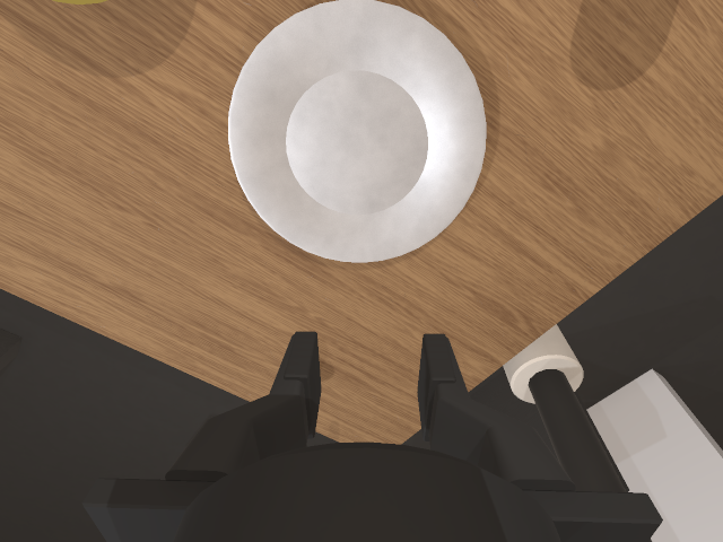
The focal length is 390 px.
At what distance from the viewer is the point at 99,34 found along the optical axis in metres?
0.331

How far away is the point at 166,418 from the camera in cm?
199.5

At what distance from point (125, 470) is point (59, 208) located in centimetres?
243.2

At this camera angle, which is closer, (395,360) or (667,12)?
(667,12)

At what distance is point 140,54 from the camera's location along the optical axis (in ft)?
1.110

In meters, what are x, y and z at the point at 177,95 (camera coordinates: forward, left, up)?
(0.355, 0.165, 0.158)

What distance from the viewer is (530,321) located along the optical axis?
47.8 centimetres

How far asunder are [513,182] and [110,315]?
1.635ft

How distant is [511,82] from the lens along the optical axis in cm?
34.0

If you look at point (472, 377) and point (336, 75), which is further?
point (472, 377)

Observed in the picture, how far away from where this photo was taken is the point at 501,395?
5.478 ft

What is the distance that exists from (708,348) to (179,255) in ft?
6.708

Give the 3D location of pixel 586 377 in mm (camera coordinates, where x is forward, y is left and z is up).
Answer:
(1739, -993, -470)

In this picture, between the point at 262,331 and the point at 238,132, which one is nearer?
the point at 238,132

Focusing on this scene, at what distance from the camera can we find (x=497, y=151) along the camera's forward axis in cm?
37.1

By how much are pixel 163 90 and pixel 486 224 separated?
33.2 cm

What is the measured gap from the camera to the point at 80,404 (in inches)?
77.24
